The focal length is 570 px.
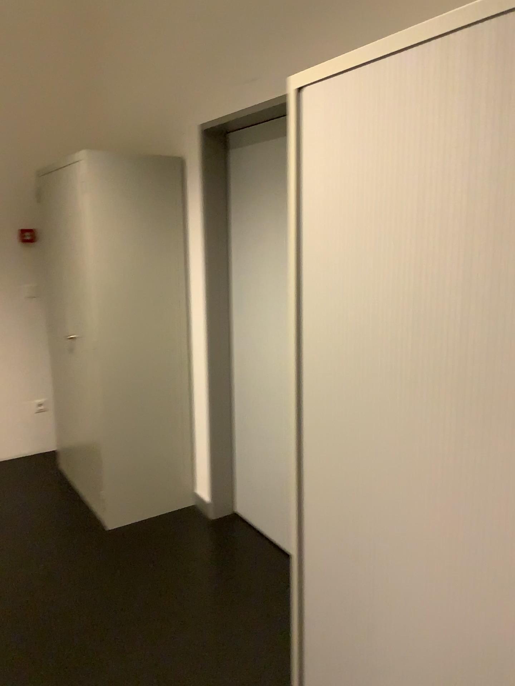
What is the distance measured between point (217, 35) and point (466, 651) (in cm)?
249

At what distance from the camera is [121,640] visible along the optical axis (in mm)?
2131

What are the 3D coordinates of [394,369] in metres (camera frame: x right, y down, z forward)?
(0.30, 0.08, 1.26)

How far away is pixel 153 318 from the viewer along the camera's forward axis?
295cm

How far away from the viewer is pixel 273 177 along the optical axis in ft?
8.17

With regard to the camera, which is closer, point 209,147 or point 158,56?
point 209,147

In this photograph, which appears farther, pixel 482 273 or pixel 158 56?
pixel 158 56

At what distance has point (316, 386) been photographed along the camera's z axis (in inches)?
59.1

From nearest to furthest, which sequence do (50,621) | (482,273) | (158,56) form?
(482,273) < (50,621) < (158,56)

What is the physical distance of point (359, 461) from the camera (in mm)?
1391

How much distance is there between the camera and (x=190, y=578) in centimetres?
251

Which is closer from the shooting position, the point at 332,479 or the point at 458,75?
the point at 458,75

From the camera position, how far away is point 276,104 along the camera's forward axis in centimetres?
222

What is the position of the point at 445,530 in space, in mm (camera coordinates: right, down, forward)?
(390, 403, 1180)

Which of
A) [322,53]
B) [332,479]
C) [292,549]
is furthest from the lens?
[322,53]

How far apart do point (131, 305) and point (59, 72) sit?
1.94 meters

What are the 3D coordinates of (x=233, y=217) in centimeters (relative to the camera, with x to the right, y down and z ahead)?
(-11, -58, 282)

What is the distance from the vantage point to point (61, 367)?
357 cm

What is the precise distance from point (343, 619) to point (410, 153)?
118cm

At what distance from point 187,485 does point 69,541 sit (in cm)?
68

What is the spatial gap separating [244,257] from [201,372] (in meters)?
0.67

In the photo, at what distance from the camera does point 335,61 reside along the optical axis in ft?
4.24

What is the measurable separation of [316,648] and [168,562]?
1158 mm
